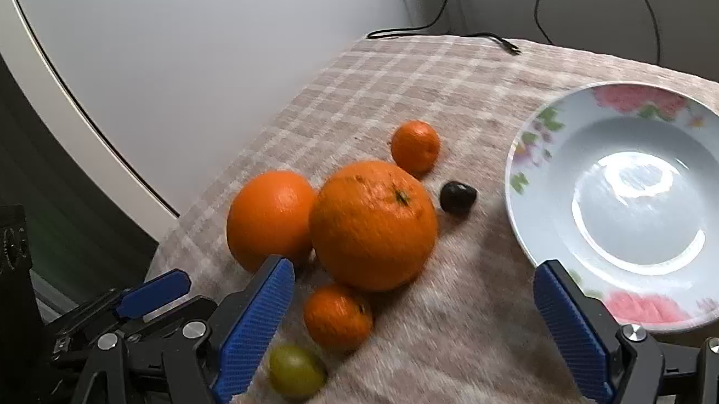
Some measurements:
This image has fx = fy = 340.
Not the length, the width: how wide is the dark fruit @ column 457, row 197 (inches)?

1.0 inches

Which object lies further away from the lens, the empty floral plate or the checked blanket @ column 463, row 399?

the empty floral plate

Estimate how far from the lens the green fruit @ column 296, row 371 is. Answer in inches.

6.3 inches

